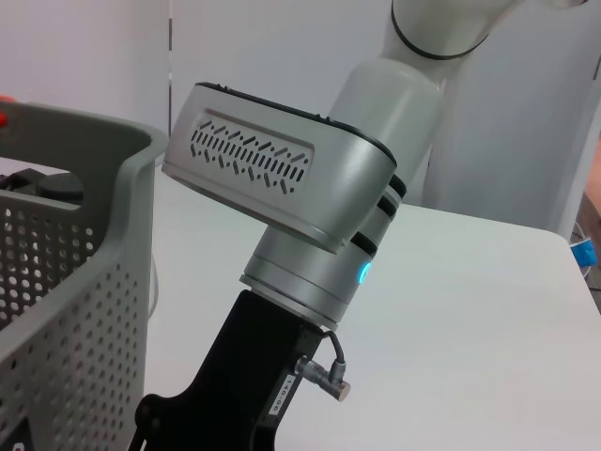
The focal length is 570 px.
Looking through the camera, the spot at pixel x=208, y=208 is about 74 cm away.
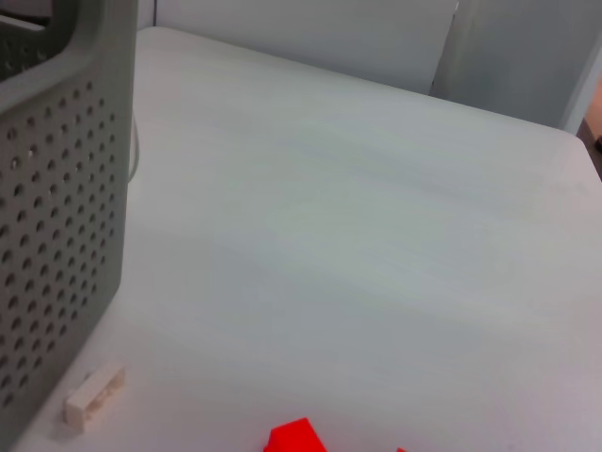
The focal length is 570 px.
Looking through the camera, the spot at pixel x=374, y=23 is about 76 cm away.
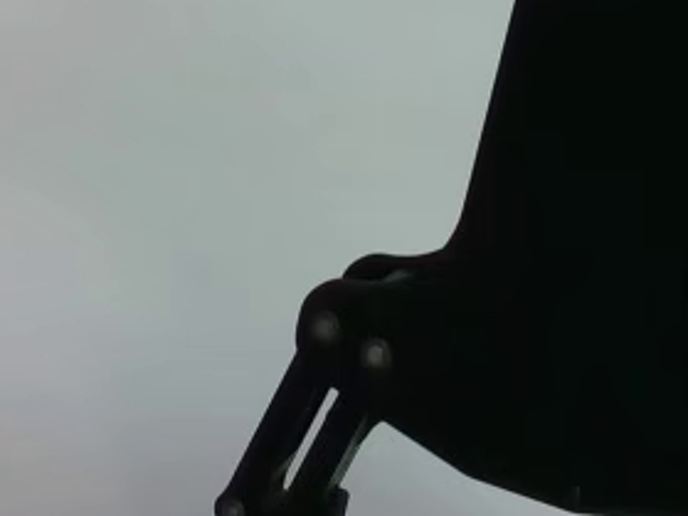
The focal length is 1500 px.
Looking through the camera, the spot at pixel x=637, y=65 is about 22 cm away.
